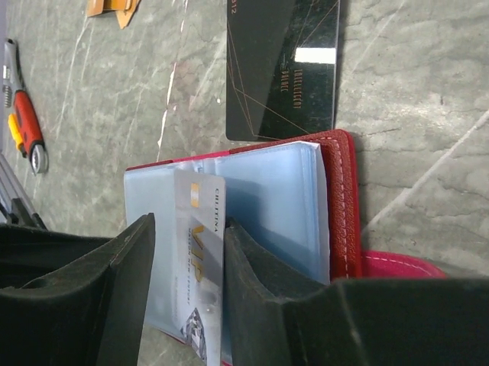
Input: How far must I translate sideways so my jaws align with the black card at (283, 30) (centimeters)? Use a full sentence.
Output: For the fingers to line up with the black card at (283, 30), the hand should shift 3.8 centimeters to the right.
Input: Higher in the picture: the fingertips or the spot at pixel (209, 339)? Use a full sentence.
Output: In the picture, the fingertips appear higher than the spot at pixel (209, 339).
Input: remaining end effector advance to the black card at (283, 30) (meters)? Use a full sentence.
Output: Moving straight along its axis, the tool tip reaches the level of the black card at (283, 30) after 0.047 meters.
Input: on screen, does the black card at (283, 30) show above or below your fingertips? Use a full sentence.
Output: The black card at (283, 30) appears above the fingertips in the photo.
